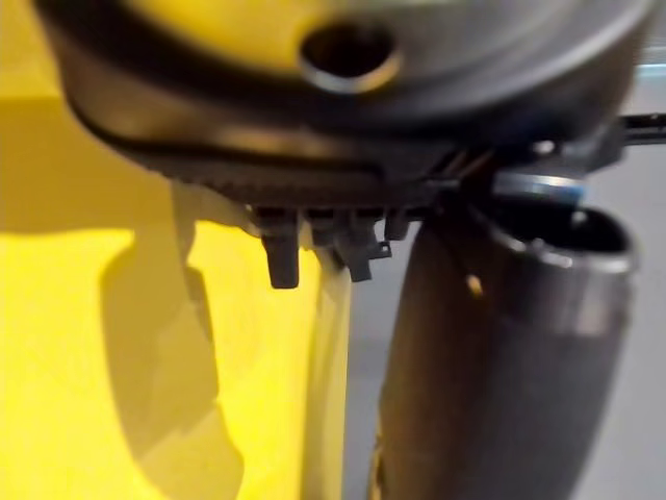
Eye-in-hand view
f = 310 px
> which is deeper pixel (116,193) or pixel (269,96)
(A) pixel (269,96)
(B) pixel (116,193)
B
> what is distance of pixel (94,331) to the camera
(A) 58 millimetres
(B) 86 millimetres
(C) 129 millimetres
B
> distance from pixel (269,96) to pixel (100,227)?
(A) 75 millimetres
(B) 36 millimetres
A
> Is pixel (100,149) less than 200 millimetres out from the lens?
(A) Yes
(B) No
A
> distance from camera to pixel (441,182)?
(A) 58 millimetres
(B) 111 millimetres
A
